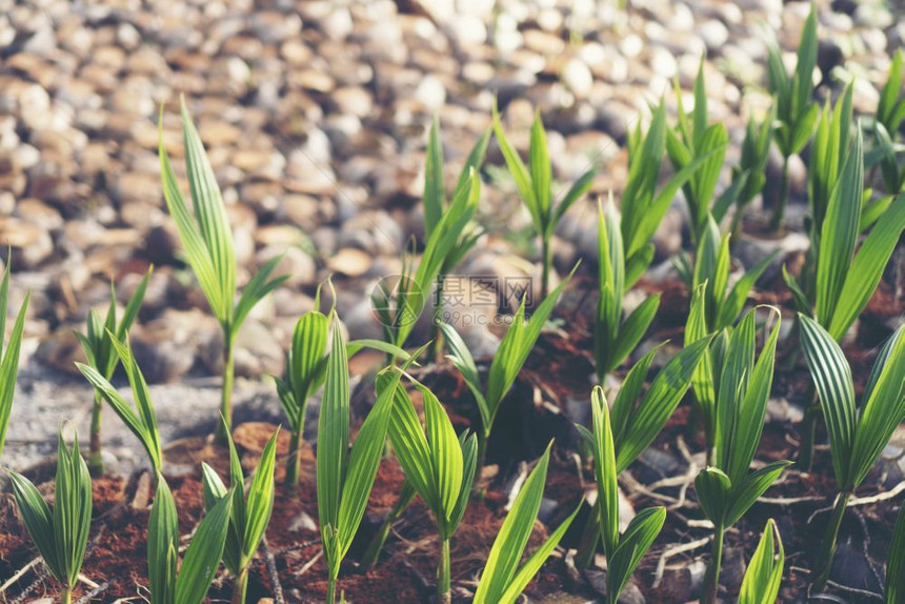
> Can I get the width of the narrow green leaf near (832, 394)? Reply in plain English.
Somewhere near 0.05 m.
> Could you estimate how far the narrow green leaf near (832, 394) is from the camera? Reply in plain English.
Roughly 2.09 m from the viewpoint.
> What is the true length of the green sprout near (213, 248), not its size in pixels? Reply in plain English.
It measures roughly 0.55 m.
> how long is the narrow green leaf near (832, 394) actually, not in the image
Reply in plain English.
Around 0.24 m long.
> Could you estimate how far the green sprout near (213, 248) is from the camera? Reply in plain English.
Somewhere near 2.35 m.
